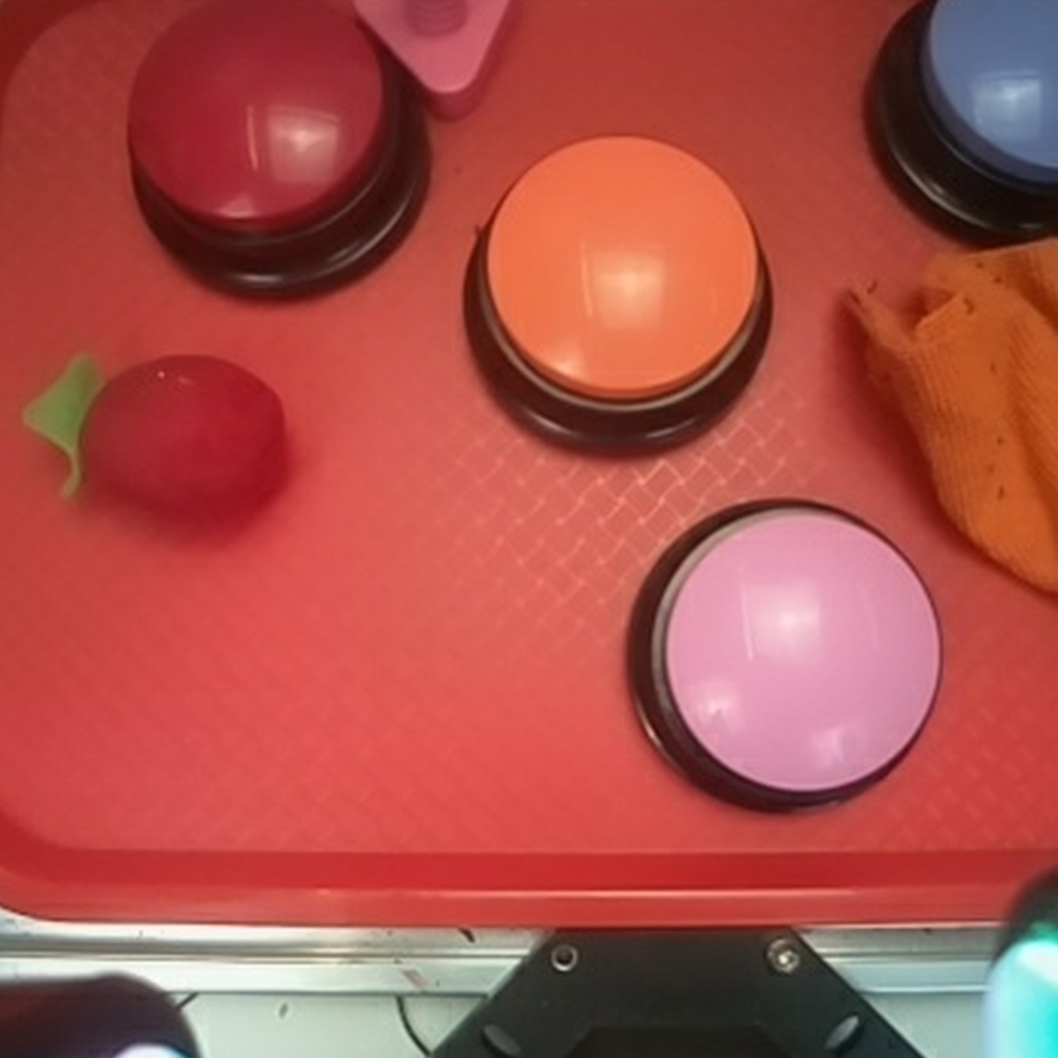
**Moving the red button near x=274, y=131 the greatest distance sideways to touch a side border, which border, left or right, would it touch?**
right

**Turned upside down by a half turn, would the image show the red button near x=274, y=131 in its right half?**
yes

